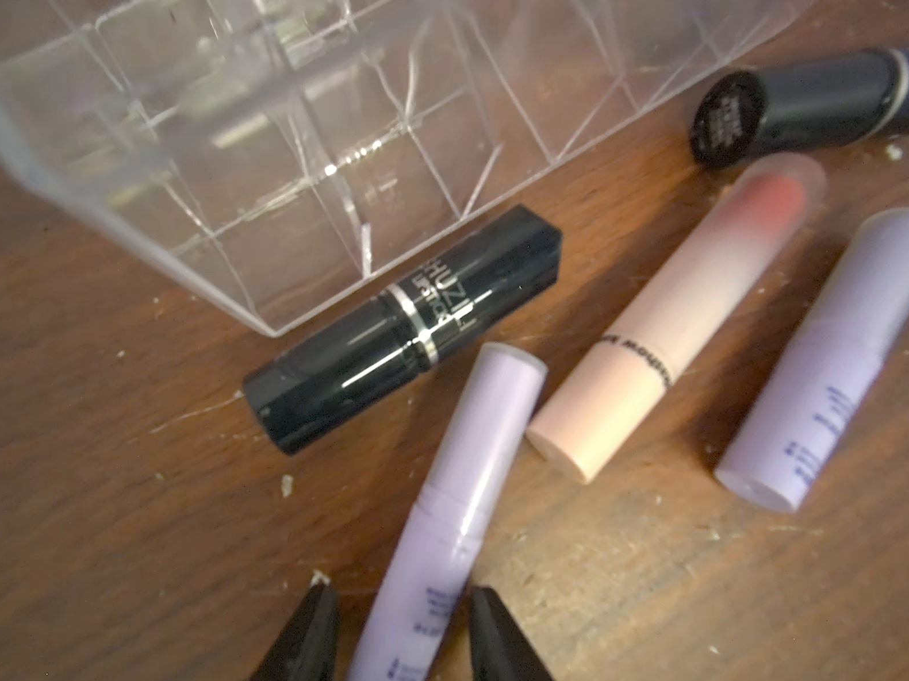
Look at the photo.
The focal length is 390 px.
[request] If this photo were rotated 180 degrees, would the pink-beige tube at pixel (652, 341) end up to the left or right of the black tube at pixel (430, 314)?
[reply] left
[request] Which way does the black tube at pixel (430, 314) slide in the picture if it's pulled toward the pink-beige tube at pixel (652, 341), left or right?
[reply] right
